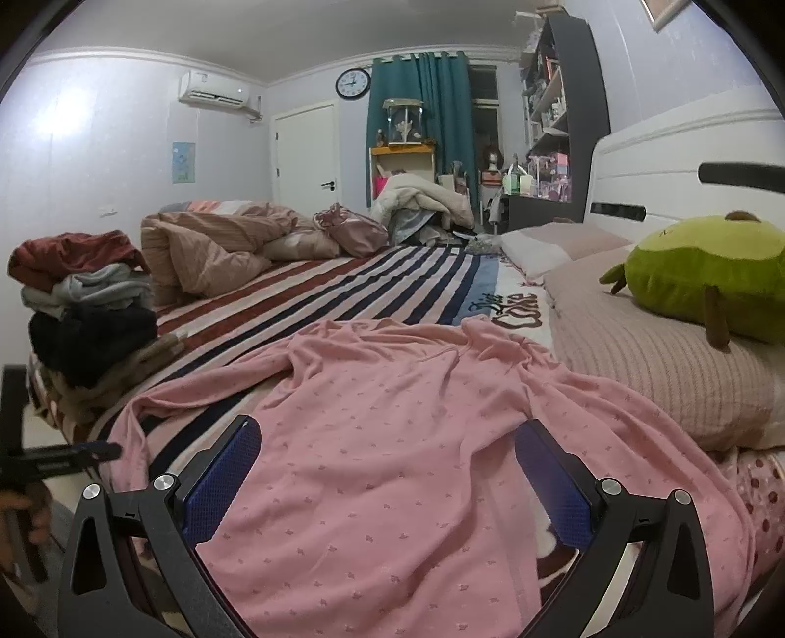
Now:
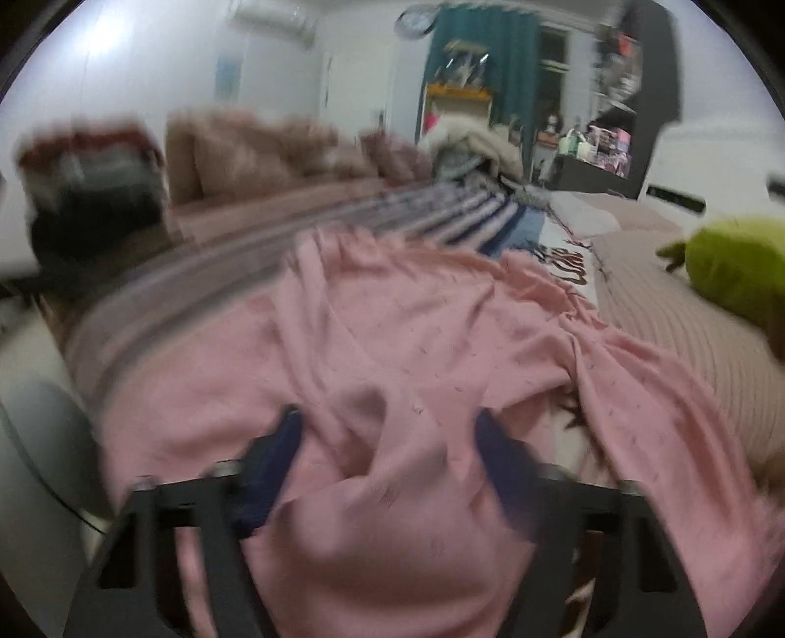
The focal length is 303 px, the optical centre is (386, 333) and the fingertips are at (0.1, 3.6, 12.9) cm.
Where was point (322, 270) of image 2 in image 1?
[311, 365]
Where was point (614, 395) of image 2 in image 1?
[566, 423]
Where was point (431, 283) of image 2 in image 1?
[406, 362]
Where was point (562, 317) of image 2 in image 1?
[519, 367]
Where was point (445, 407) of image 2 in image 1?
[433, 462]
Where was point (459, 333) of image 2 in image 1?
[436, 401]
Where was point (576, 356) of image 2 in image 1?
[530, 401]
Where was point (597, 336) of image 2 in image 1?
[549, 377]
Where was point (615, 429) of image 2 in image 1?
[570, 448]
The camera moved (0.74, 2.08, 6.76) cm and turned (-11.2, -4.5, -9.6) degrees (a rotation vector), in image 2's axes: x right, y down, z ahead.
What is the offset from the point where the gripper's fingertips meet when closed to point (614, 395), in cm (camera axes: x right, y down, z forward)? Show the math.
In image 1: (566, 423)
Lens distortion: too large to triangulate
Estimated depth: about 17.0 cm
Right of the camera: about 16.5 cm
Down from the camera: about 4.5 cm
From the fingertips = (right, down, depth) - fingertips = (16.5, 4.5, 17.0) - (0.1, 3.6, 12.9) = (16.4, 0.9, 4.1) cm
Would the fingertips close on that exact spot? no
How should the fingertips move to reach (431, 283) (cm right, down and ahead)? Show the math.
In image 1: (406, 362)
Lens distortion: small
Corrected for the turn = (406, 362) rotated by (11.2, 4.5, 9.6) degrees = (430, 308)
Disparity in y = 308 - 283 = 25 px
Pixels from centre = 308 - 333 = -25 px
Depth = (focal length * move down - pixels from centre * move ahead) / disparity = (303 * 2.08 - (-25) * 6.76) / 25 = (630.24 - (-169)) / 25 = 799.24 / 25 = 32.0 cm
Right of the camera = (x - centre x) * depth / focal length = (431 - 386) * 32.0 / 303 = 4.8 cm
Down from the camera = (y - centre y) * depth / focal length = (283 - 333) * 32.0 / 303 = -5.3 cm
From the fingertips = (right, down, depth) - fingertips = (4.8, -5.3, 32.0) - (0.1, 3.6, 12.9) = (4.7, -8.9, 19.1) cm
Would the fingertips close on that exact spot? no
